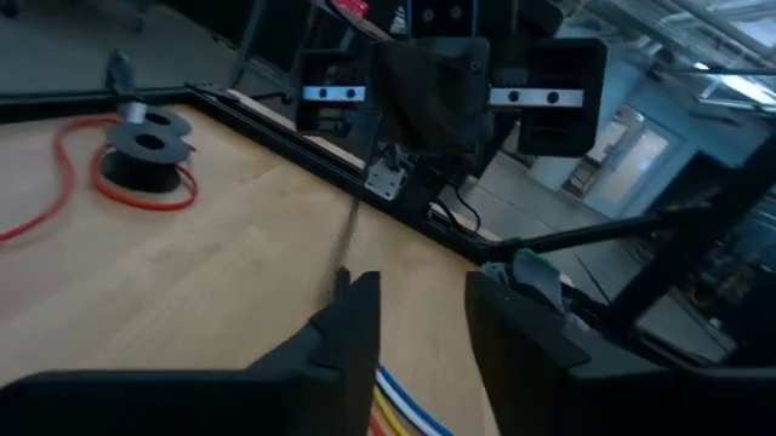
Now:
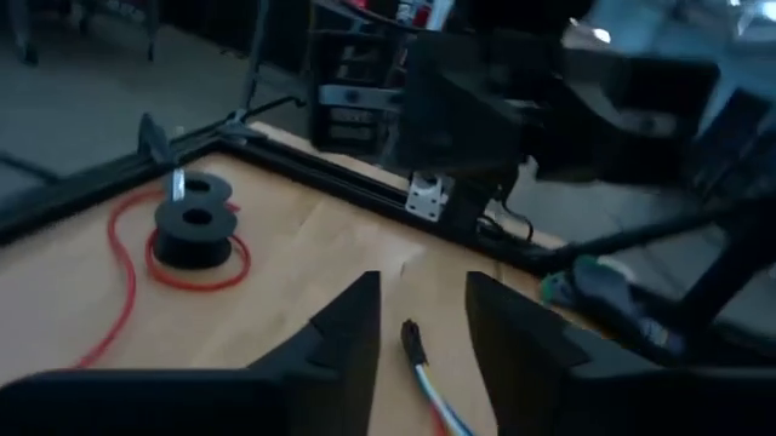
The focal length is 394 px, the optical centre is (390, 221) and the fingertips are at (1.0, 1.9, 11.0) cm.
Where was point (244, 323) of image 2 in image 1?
[177, 242]
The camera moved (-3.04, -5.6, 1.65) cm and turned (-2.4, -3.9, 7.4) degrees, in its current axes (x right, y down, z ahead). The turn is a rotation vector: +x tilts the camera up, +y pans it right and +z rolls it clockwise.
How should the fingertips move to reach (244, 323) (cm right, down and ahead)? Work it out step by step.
Match in image 1: (177, 242)
Lens distortion: small
With the camera's turn undone = (177, 242) rotated by (2.4, 3.9, -7.4) degrees = (214, 250)
Disparity in y = 250 - 323 = -73 px
Pixels from centre = 250 - 221 = 29 px
Depth = (focal length · move down - pixels from centre · move ahead) / disparity = (394 · (-5.6) - 29 · 1.65) / (-73) = (-2206.4 - 47.85) / (-73) = -2254.25 / (-73) = 30.9 cm
Right of the camera = (x - centre x) · depth / focal length = (244 - 390) · 30.9 / 394 = -11.5 cm
Down from the camera = (y - centre y) · depth / focal length = (323 - 221) · 30.9 / 394 = 8.0 cm
From the fingertips = (right, down, depth) - fingertips = (-11.5, 8.0, 30.9) - (1.0, 1.9, 11.0) = (-12.5, 6.1, 19.9) cm
Is that point where the fingertips would close? no
